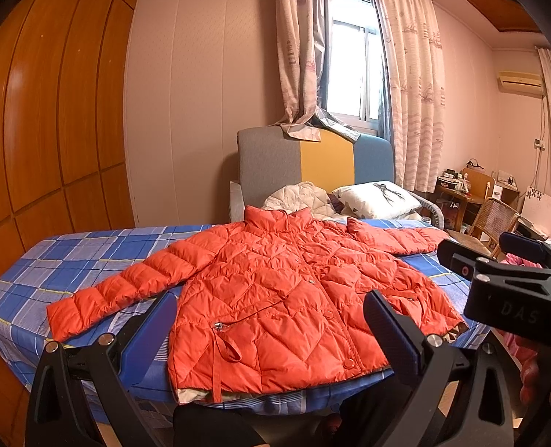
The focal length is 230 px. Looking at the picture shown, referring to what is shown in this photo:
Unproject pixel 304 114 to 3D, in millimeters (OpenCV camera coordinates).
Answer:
(187, -687, 1299)

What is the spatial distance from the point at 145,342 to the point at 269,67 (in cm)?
171.6

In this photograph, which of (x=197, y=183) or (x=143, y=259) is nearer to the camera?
(x=143, y=259)

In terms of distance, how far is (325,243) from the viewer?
603 mm

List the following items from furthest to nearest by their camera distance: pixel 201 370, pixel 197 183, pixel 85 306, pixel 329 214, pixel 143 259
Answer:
pixel 197 183, pixel 329 214, pixel 143 259, pixel 85 306, pixel 201 370

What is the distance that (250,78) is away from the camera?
1.36m

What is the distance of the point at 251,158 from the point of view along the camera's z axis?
4.254 ft

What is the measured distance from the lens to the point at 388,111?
1415mm

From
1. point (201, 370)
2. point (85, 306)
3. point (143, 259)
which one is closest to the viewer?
point (201, 370)

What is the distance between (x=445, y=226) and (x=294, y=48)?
1895 millimetres

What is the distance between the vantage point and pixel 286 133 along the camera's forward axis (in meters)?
1.32

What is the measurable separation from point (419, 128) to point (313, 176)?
1.02 meters

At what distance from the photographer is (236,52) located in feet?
4.13

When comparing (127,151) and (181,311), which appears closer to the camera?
(181,311)

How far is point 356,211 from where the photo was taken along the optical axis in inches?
44.20

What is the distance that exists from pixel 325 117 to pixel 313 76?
0.31m

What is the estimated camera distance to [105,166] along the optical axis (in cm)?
116.6

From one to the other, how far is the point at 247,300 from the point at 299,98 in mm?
1314

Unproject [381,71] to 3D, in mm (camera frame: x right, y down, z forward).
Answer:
(830, -1175, 1318)

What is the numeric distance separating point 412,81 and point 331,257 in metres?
1.69

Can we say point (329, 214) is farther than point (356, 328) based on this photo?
Yes

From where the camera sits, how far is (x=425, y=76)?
1234mm

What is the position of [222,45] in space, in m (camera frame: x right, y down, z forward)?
(-0.357, -1.280, 1.220)
